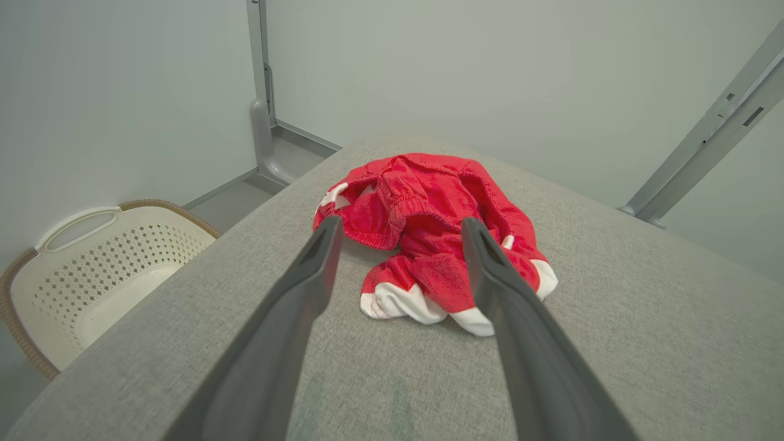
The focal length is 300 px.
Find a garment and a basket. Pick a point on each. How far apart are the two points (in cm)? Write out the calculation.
Garment: at (429, 214), depth ≈ 19.7 cm
Basket: at (92, 269), depth ≈ 46.7 cm
Gap across the image ≈ 52.3 cm
Depth gap = 46.7 - 19.7 = 27.0 cm
Total distance = √(gap across the image² + depth gap²) = √(52.3² + 27.0²) = 58.9 cm
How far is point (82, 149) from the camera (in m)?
0.395
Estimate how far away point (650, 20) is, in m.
0.462
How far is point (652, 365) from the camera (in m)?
0.206
